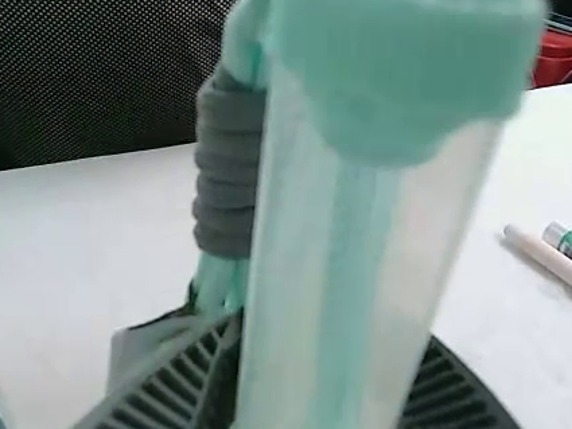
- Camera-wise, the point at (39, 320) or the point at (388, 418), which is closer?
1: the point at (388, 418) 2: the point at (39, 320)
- 1
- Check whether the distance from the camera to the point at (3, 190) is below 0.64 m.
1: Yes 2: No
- 1
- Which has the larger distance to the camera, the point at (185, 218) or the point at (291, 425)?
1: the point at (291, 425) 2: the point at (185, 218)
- 2
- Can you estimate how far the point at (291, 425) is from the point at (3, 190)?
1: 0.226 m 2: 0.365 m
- 2
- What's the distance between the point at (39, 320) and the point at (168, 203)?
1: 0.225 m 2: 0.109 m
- 2
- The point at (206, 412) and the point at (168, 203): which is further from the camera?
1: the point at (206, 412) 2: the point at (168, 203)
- 2
